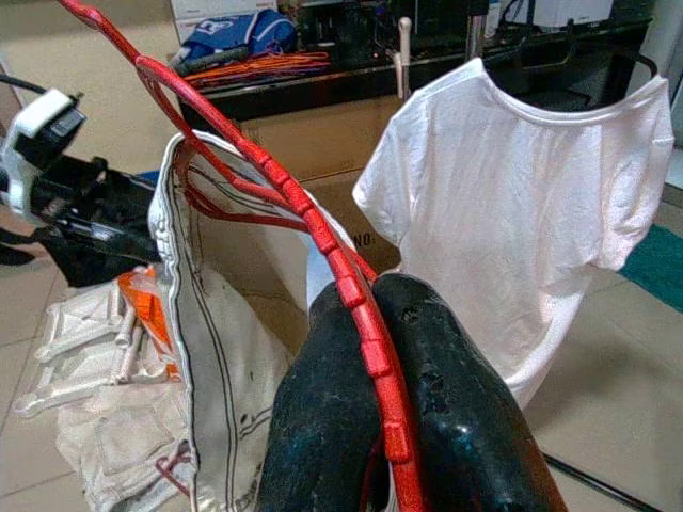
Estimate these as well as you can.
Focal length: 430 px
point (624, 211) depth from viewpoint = 0.621 m
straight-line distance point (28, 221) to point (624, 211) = 0.714 m
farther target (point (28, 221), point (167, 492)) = point (167, 492)
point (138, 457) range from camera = 1.011 m
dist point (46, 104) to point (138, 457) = 0.974 m
